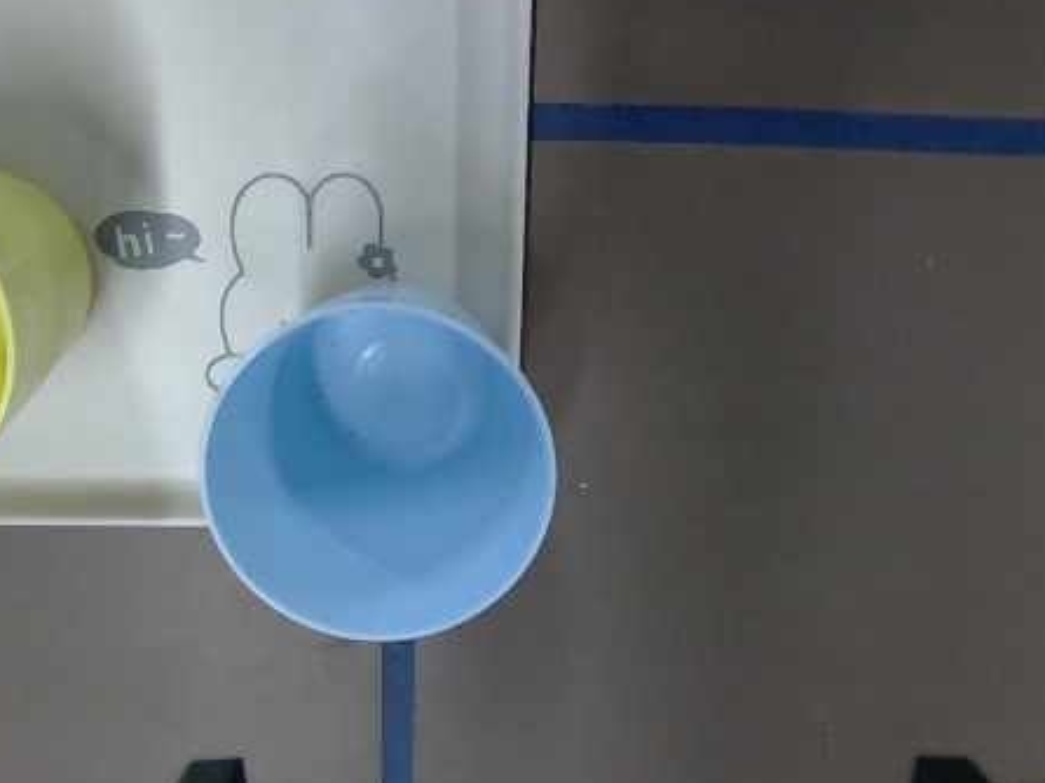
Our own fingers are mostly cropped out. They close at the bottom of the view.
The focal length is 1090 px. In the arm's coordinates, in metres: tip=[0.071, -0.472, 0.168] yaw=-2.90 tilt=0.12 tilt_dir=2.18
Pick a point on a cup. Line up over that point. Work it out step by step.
Cup: pixel (376, 444)
Spot straight below the gripper: (545, 563)
Offset right in the picture ≈ -0.043 m
Offset up in the picture ≈ 0.006 m
Picture right, in the arm's axes = (cos(yaw), sin(yaw)) = (cos(-2.90), sin(-2.90)) = (-0.971, -0.239)
Picture up, in the arm's axes = (-sin(yaw), cos(yaw)) = (0.239, -0.971)
Move = offset right * picture right + offset up * picture up = -0.043 * (-0.971, -0.239) + 0.006 * (0.239, -0.971) = (0.043, 0.004) m
Goal = tip + move = (0.071, -0.472) + (0.043, 0.004) = (0.114, -0.468) m
Length of the move = sqrt(0.043^2 + 0.004^2) = 0.043 m
Lined up before moving (within 0.02 m)? 0.043 >= 0.02, so no
